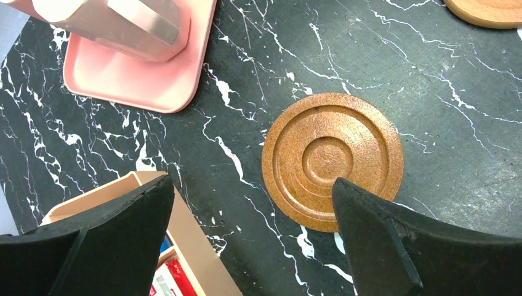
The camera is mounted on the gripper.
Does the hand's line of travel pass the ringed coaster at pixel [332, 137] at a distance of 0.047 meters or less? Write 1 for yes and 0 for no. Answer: 0
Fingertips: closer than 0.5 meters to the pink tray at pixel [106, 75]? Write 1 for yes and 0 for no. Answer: 1
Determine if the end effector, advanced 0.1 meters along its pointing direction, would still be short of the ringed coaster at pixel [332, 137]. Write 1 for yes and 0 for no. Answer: 0
